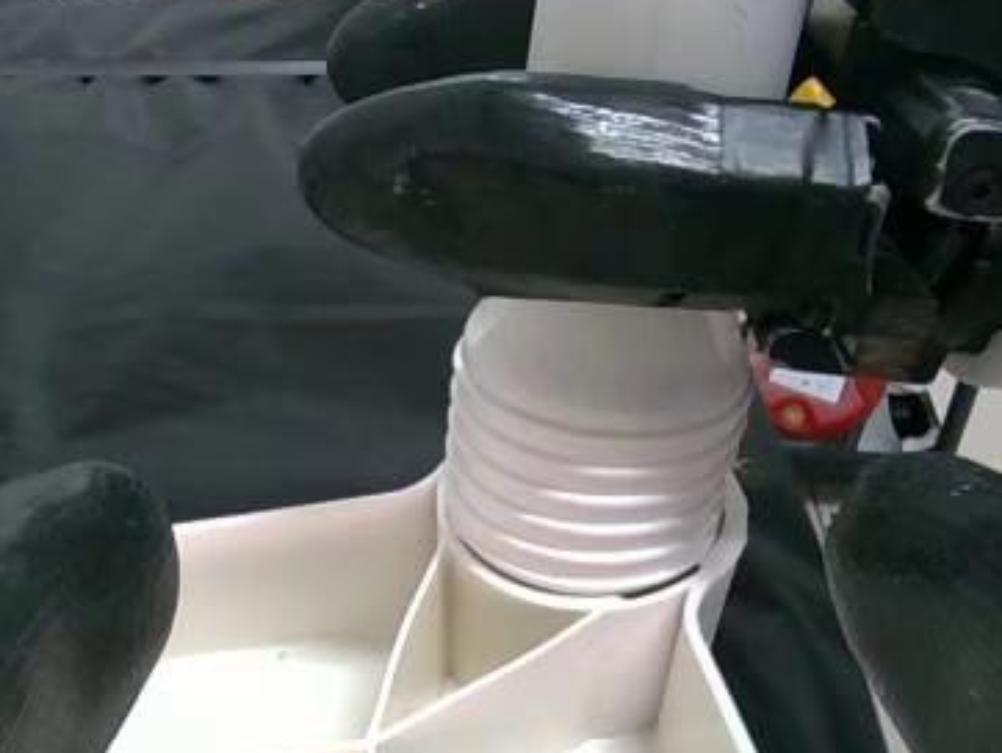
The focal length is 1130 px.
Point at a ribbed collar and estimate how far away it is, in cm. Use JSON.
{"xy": [590, 469], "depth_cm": 18.0}
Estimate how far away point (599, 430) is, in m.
0.175
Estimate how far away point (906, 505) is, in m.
0.092
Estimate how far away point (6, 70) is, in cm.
53.0
